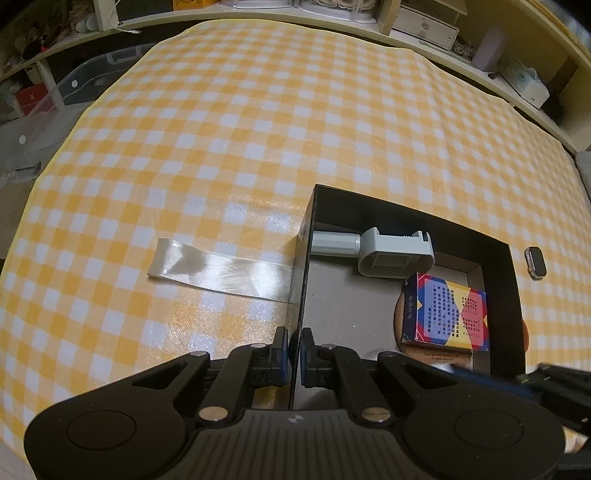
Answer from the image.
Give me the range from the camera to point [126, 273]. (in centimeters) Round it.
20
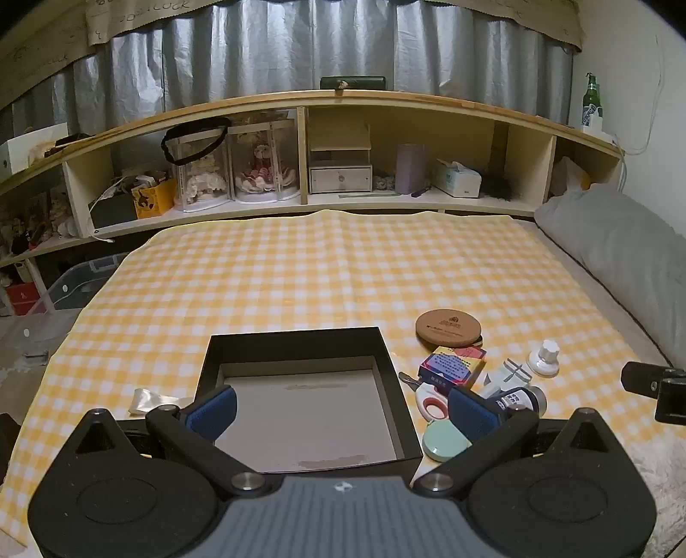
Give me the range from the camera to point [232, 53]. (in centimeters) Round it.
70
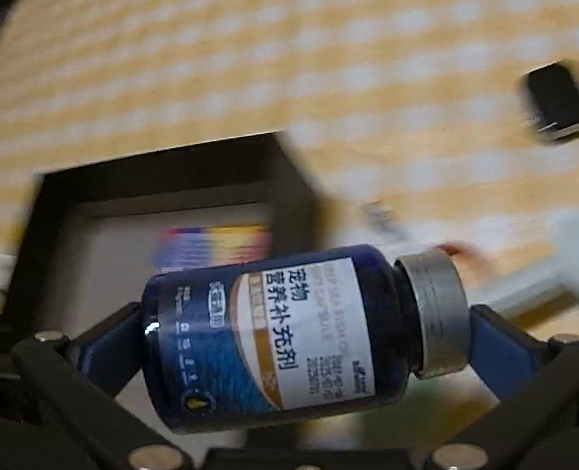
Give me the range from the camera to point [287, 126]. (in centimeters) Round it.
35
